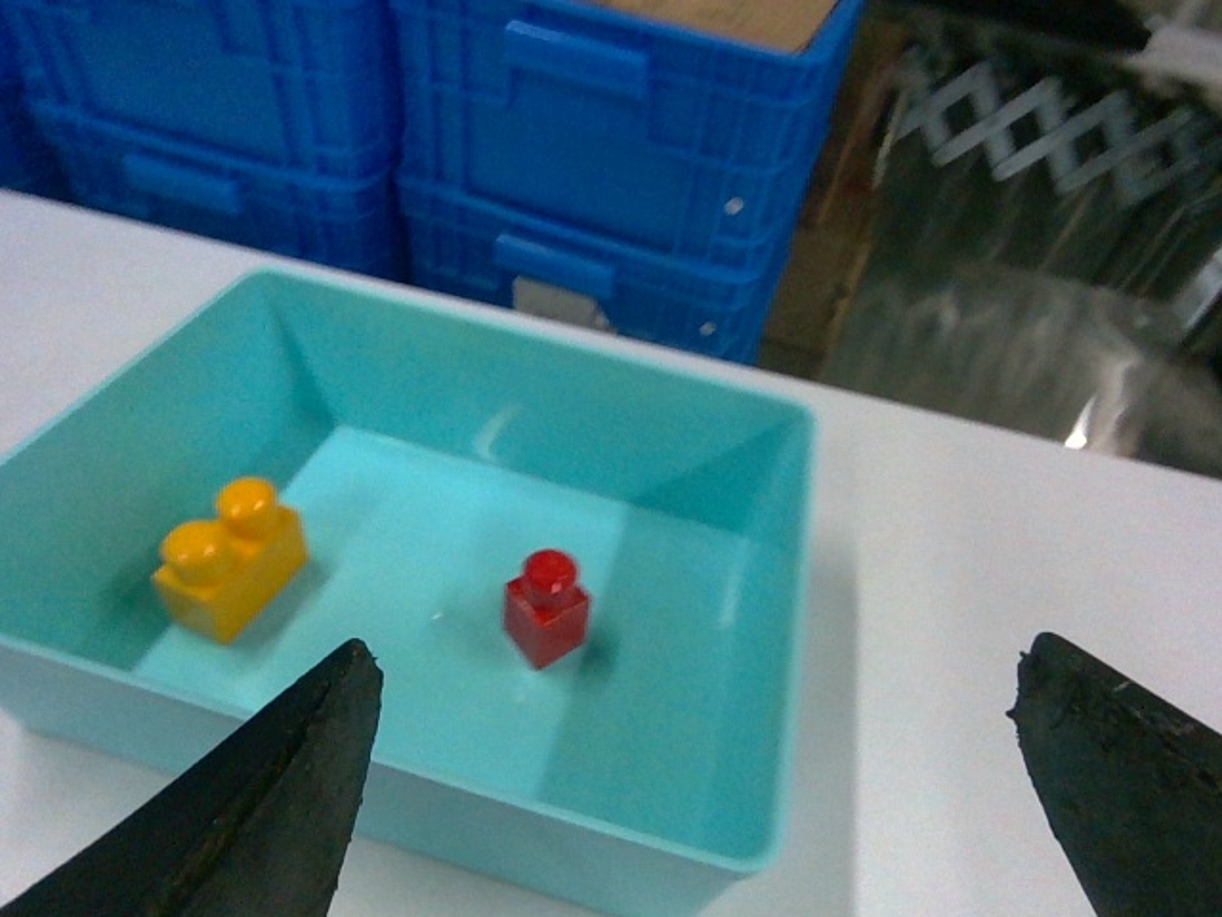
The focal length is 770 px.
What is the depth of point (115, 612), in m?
0.363
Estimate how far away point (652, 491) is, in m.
0.453
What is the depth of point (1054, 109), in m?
1.259
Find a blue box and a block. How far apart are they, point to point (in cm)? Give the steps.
Blue box: pixel (642, 132), depth: about 55.0 cm
Block: pixel (226, 564), depth: about 33.9 cm
Difference in the image plane: about 34.3 cm
Depth difference = 55.0 - 33.9 = 21.1 cm
Straight-line distance = sqrt(difference in the image plane^2 + depth difference^2) = sqrt(34.3^2 + 21.1^2) = 40.3 cm
